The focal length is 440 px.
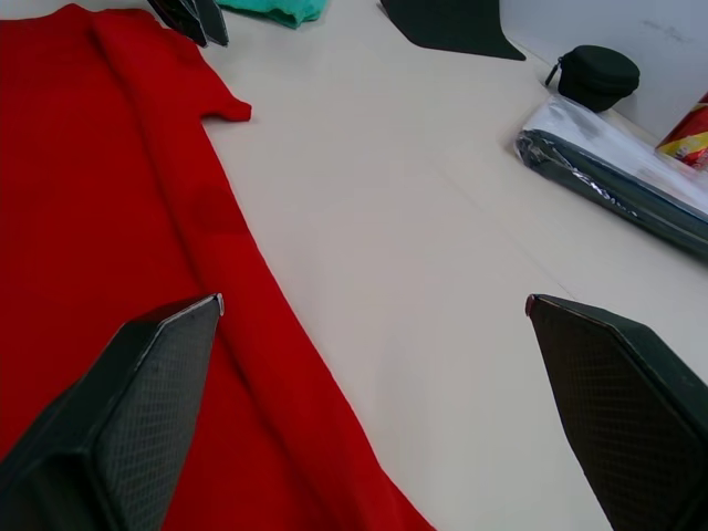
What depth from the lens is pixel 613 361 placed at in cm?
7.0

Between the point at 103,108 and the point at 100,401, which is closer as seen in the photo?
the point at 100,401

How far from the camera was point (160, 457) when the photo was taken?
6.8 centimetres

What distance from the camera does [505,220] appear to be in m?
0.32

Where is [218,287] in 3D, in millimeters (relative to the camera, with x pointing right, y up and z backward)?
(-65, -12, -207)

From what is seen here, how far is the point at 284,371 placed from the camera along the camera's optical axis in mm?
187

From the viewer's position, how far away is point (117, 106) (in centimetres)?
28.0

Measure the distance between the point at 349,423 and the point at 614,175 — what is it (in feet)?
1.09

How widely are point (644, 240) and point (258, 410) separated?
34.8 cm

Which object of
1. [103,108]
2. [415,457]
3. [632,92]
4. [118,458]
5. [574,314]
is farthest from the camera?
[632,92]

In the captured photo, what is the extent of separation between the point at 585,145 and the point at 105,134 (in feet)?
1.27

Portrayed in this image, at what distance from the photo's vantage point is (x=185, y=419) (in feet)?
0.26

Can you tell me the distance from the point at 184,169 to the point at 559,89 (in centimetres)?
50.0

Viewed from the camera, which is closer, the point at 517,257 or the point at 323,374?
the point at 323,374

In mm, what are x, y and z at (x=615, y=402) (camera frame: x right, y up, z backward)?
(42, -23, -69)

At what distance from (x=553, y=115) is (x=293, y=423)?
1.337 feet

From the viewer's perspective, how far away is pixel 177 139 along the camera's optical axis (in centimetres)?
26.8

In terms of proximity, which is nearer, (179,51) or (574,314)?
(574,314)

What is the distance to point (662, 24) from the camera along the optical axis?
20.58 inches

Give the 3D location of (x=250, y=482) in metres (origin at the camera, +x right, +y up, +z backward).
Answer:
(-0.038, -0.080, -0.156)

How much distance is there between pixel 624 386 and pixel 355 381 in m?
0.14

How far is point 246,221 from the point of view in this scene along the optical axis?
0.24m

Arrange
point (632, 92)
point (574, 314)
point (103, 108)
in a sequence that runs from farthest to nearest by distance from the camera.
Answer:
1. point (632, 92)
2. point (103, 108)
3. point (574, 314)
